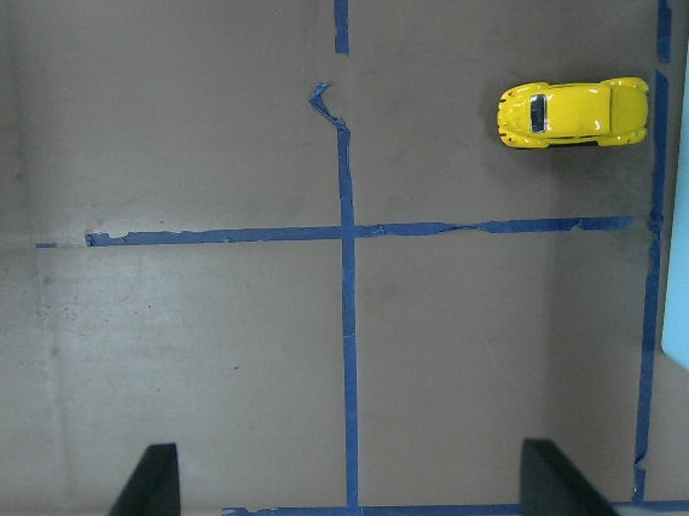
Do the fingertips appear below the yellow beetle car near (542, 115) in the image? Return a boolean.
true

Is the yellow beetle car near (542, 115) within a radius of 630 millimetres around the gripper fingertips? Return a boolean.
true

